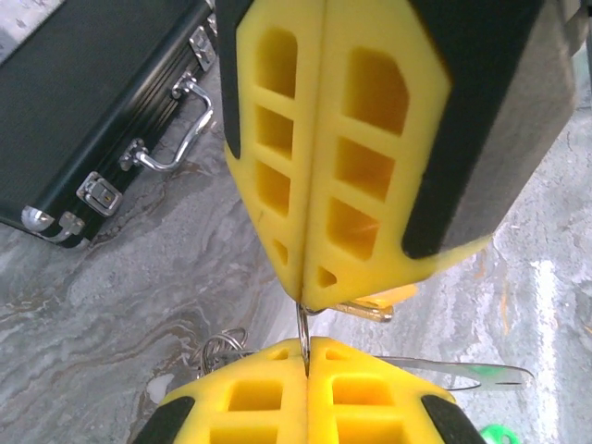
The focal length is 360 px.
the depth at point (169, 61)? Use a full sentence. The range from the camera to point (169, 61) is 35.8 cm.
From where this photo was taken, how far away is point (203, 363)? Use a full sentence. From the viewpoint of this photo, point (203, 363) is 26.0 cm away.
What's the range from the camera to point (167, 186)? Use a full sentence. Seen from the camera, point (167, 186) lies at a depth of 35.3 cm.
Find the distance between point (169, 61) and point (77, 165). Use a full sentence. In the real scene, point (169, 61) and point (77, 165) are separated by 13.8 cm, point to point.
